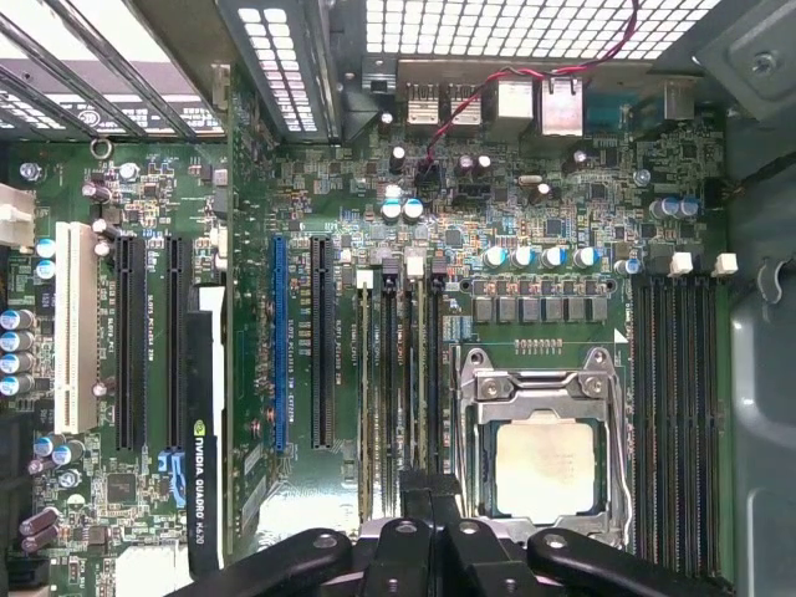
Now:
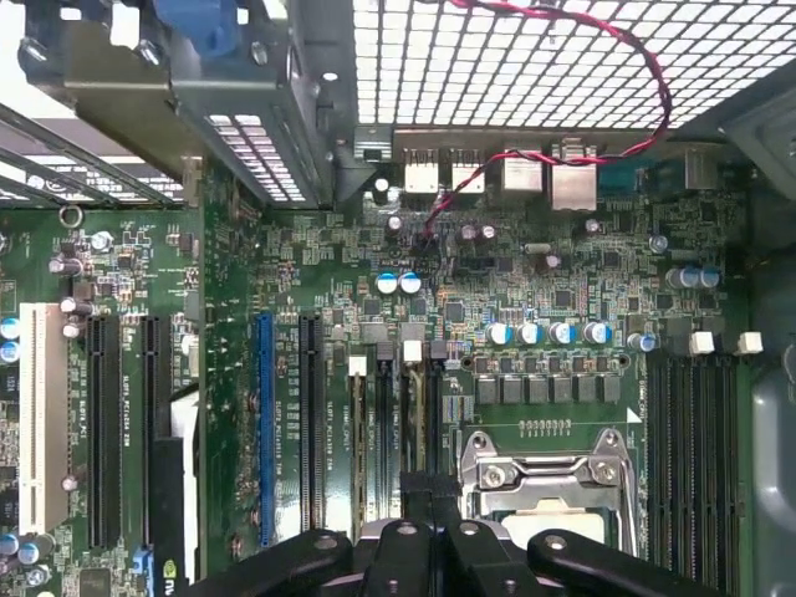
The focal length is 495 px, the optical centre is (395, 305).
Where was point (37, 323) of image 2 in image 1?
[72, 242]
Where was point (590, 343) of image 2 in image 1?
[579, 268]
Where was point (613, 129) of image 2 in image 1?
[598, 60]
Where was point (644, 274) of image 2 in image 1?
[629, 205]
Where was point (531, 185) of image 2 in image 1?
[523, 113]
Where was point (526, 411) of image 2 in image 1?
[521, 330]
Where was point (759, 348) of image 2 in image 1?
[734, 268]
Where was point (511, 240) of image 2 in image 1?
[506, 173]
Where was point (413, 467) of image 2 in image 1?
[416, 380]
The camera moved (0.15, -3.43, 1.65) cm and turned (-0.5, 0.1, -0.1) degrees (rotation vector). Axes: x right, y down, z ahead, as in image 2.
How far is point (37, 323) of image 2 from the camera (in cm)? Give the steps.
Match in image 1: (72, 242)
Lens distortion: small
Corrected for the turn = (72, 242) rotated by (0.5, -0.1, 0.1) degrees = (71, 237)
Disparity in y = 237 - 323 = -86 px
Pixels from centre = 237 - 305 = -68 px
Depth = (focal length · move down - pixels from centre · move ahead) / disparity = (495 · (-3.43) - (-68) · 1.65) / (-86) = (-1697.85 - (-112.2)) / (-86) = -1585.65 / (-86) = 18.4 cm
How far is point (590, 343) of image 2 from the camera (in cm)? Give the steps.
Match in image 1: (579, 268)
Lens distortion: small
Corrected for the turn = (579, 268) rotated by (0.5, -0.1, 0.1) degrees = (578, 264)
Disparity in y = 264 - 343 = -79 px
Pixels from centre = 264 - 305 = -41 px
Depth = (focal length · move down - pixels from centre · move ahead) / disparity = (495 · (-3.43) - (-41) · 1.65) / (-79) = (-1697.85 - (-67.65)) / (-79) = -1630.2 / (-79) = 20.6 cm
